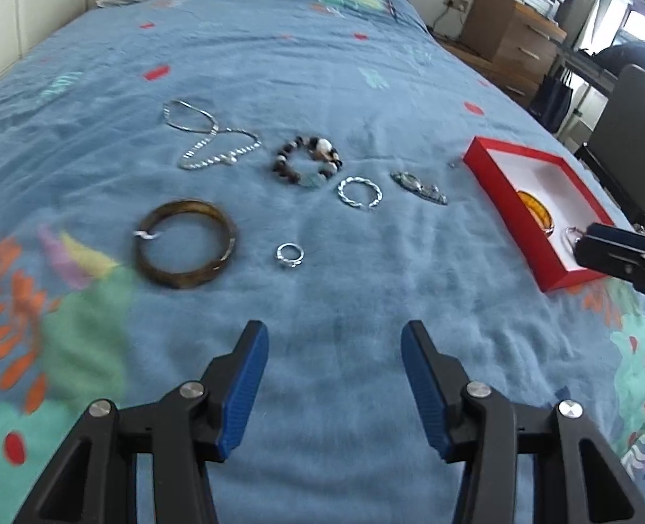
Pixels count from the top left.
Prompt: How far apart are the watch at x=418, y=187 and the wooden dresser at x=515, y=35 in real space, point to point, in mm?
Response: Approx. 1757 mm.

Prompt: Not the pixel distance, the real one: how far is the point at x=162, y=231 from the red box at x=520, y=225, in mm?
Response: Approx. 332 mm.

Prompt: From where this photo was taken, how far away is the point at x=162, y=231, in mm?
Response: Approx. 221 mm.

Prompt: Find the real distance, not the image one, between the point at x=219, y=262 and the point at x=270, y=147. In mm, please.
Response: Approx. 141 mm.

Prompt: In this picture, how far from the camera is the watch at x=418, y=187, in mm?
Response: Approx. 306 mm.

